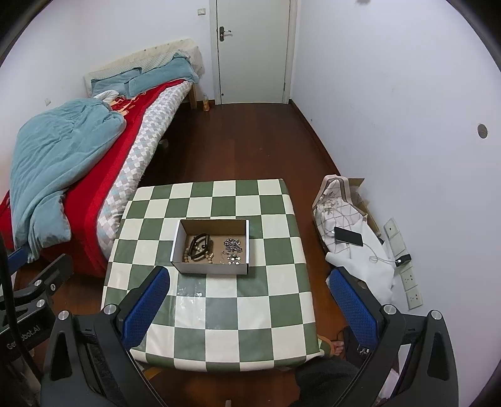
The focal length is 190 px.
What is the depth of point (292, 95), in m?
2.04
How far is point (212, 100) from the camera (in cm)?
209.0
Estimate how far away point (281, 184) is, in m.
0.65
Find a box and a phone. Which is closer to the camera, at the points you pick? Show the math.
Box: pixel (219, 229), depth ≈ 50.8 cm
Phone: pixel (341, 235), depth ≈ 79.8 cm
Compare the depths: 50.8 < 79.8
Closer: box
